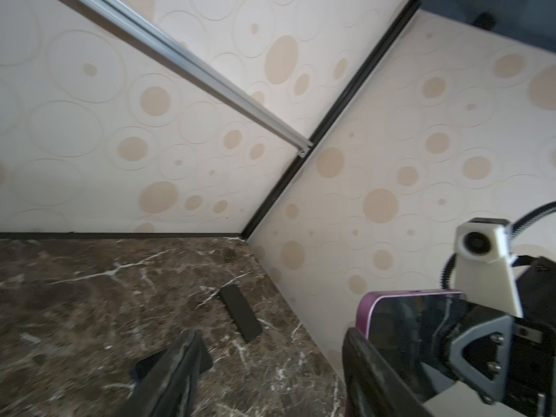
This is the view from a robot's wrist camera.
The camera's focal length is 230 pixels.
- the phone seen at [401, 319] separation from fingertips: 0.102 m.
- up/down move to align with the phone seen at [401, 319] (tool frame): 0.038 m down.
